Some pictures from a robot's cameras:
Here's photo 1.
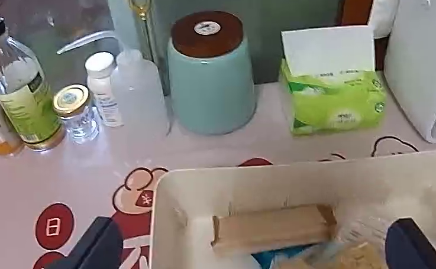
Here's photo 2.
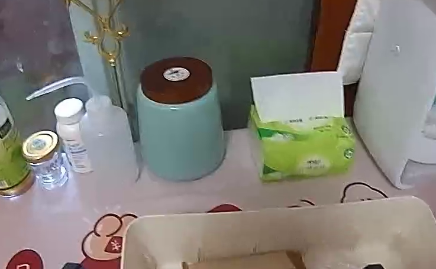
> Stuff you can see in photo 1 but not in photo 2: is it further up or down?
down
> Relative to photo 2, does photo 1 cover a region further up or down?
down
